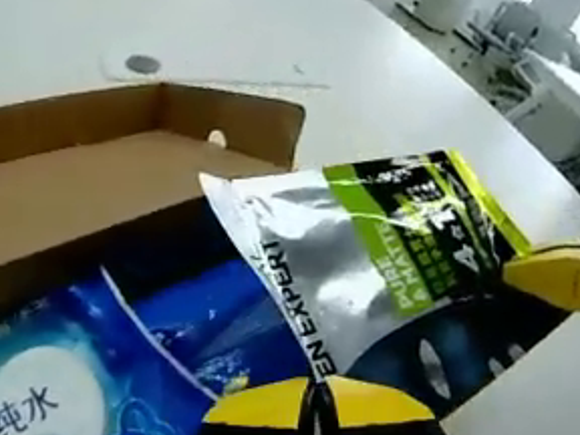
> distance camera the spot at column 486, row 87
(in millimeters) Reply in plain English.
Looking through the camera, the spot at column 486, row 87 is about 3606 millimeters away.
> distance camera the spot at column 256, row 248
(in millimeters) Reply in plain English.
Looking through the camera, the spot at column 256, row 248 is about 158 millimeters away.
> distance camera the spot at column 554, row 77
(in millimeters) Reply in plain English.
Looking through the camera, the spot at column 554, row 77 is about 1840 millimeters away.
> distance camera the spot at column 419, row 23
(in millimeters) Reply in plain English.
Looking through the camera, the spot at column 419, row 23 is about 4420 millimeters away.
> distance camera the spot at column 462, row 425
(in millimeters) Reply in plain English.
Looking through the camera, the spot at column 462, row 425 is about 265 millimeters away.
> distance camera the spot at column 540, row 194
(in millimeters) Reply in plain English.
Looking through the camera, the spot at column 540, row 194 is about 593 millimeters away.
